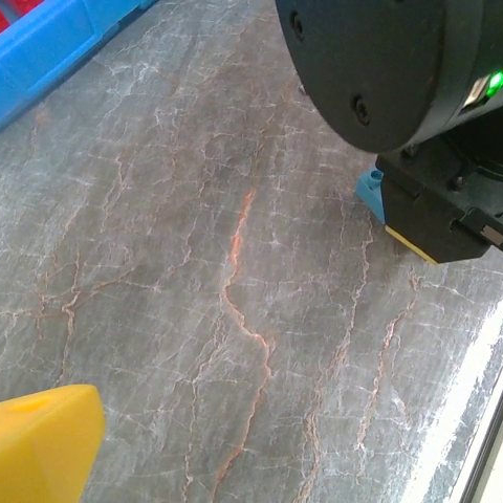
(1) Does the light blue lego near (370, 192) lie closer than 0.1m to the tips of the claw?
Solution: no
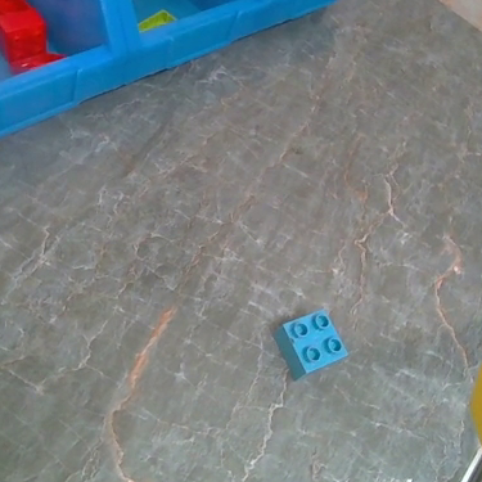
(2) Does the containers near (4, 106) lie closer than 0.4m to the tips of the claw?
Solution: yes
